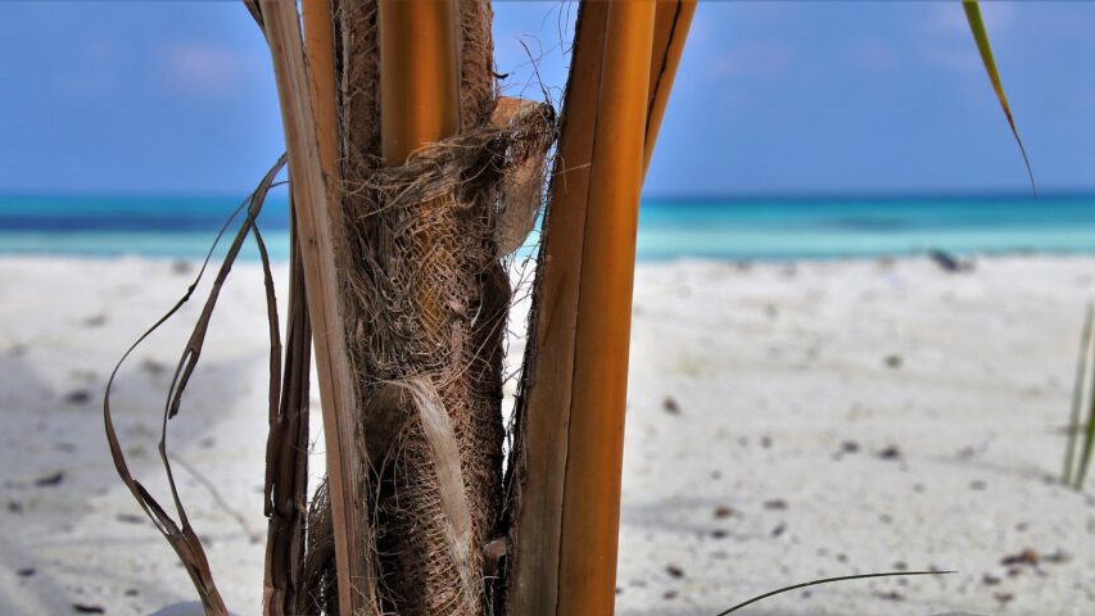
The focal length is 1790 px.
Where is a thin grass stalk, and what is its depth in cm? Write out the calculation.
Location: (1077, 395)
Edge pixels: (1066, 484), (1091, 304)
Apparent span = sqrt((1091 - 1066)^2 + (484 - 304)^2) = 182 px
Physical span: about 12.2 cm
Depth = focal length * physical span / apparent span = 1790 * 12.2 / 182 = 120.0 cm
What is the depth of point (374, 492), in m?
0.522
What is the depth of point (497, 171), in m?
0.517
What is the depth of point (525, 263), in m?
0.538
